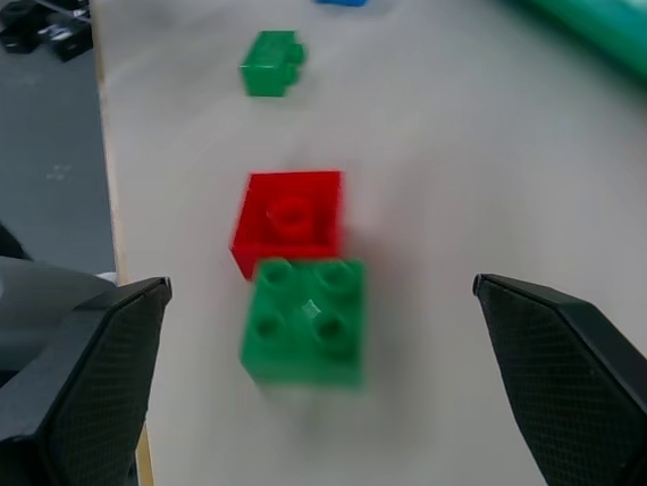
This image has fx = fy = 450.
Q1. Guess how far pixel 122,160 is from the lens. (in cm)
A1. 19.7 cm

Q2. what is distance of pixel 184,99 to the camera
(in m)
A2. 0.219 m

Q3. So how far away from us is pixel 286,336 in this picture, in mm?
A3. 120 mm

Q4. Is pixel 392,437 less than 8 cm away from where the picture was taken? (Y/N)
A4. N

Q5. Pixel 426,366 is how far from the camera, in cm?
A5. 12.9 cm

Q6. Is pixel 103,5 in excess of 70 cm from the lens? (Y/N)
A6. N

